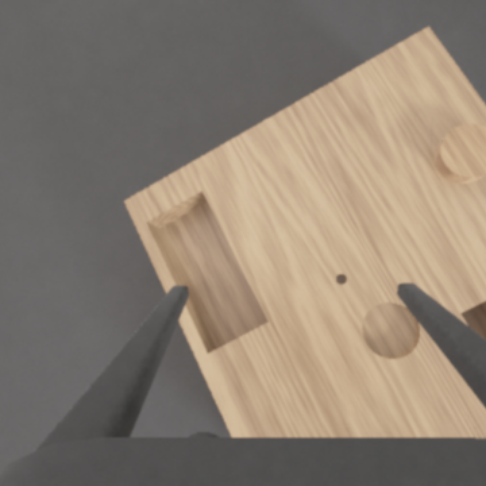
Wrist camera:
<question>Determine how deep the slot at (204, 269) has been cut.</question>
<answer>0.8 in</answer>
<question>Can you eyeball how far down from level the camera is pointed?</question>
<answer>77 deg</answer>
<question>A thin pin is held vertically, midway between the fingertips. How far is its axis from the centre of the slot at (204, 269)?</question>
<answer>2.0 in</answer>
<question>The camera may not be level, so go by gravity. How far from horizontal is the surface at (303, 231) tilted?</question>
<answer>0 deg</answer>
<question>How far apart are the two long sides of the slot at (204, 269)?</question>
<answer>1.4 in</answer>
